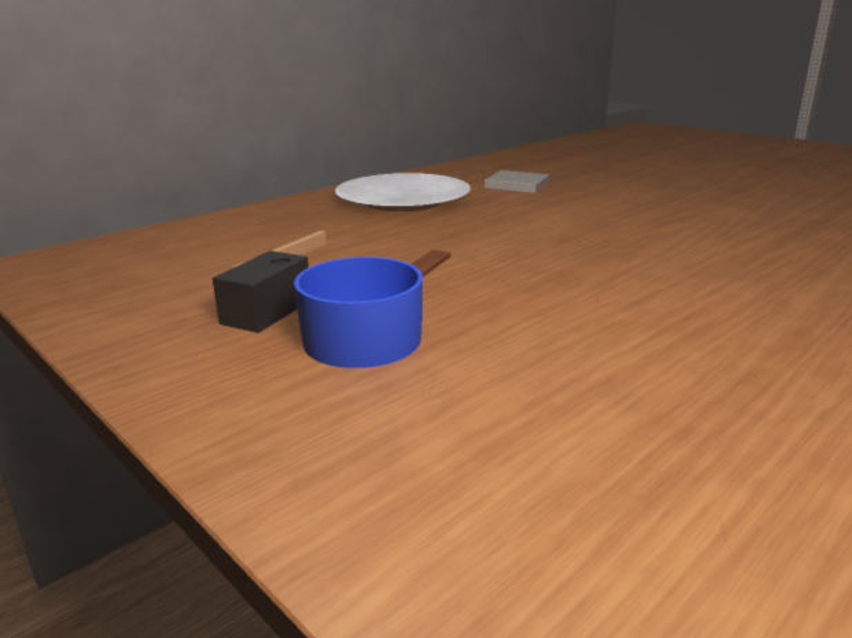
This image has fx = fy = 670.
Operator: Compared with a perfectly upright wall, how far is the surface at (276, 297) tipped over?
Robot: Approximately 0°.
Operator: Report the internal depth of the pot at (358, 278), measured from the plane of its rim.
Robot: Approximately 6.0 centimetres.
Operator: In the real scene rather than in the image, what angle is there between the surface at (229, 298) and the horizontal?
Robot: Approximately 90°.
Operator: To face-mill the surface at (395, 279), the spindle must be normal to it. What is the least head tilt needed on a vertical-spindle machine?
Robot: Approximately 89°.
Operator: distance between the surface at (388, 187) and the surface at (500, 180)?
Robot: Approximately 20.0 centimetres.
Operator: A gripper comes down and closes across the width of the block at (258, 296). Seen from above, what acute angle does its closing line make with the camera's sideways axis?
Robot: Approximately 26°.
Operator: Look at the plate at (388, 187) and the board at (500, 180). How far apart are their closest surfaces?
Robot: Approximately 5.4 centimetres.
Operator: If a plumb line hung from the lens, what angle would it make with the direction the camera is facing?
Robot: Approximately 65°.
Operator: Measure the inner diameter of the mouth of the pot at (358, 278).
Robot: Approximately 11.1 centimetres.
